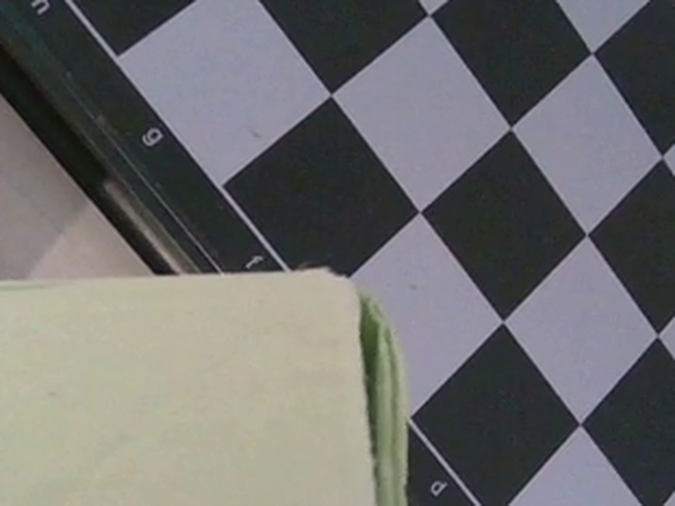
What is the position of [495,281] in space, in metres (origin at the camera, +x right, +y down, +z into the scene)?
(0.045, 0.008, 0.243)

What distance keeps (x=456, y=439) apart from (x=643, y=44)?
138mm

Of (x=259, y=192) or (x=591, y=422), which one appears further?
(x=591, y=422)

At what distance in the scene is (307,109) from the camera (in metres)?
0.23

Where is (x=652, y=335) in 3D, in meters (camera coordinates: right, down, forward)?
(0.097, 0.026, 0.263)

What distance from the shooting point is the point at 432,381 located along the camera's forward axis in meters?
0.23

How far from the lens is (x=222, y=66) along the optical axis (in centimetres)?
21.9

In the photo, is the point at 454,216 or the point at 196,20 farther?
the point at 454,216

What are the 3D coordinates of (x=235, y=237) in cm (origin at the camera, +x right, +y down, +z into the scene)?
(-2.6, -0.4, 21.6)

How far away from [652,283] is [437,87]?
9.1cm

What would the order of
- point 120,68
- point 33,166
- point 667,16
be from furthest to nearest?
point 667,16
point 33,166
point 120,68

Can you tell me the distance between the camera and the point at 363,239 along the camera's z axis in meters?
0.23

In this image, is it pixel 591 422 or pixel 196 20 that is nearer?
pixel 196 20

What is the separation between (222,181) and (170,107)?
2.2 cm

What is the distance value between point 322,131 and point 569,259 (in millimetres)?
84

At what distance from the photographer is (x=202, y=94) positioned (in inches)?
8.53

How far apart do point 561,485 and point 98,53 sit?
0.565 feet

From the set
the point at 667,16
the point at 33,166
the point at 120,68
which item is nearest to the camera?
the point at 120,68

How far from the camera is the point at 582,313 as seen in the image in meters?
0.25

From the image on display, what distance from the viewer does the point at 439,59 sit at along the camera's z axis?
0.24 meters

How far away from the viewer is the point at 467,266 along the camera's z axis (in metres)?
0.24

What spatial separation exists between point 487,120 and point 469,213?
0.092ft

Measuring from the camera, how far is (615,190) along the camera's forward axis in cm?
26.4
